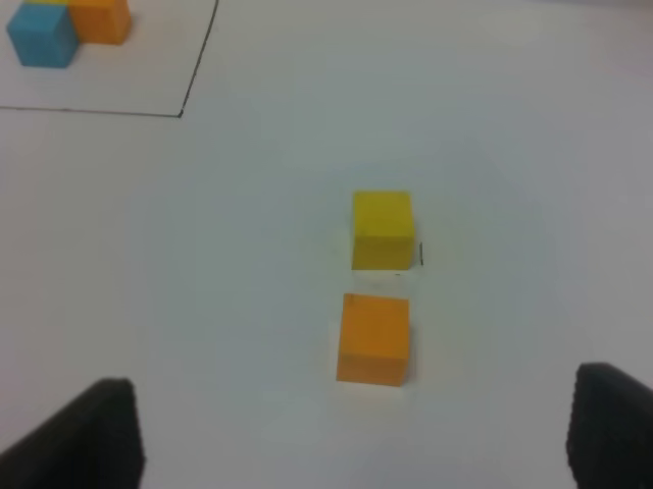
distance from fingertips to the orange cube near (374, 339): 9.4 inches.
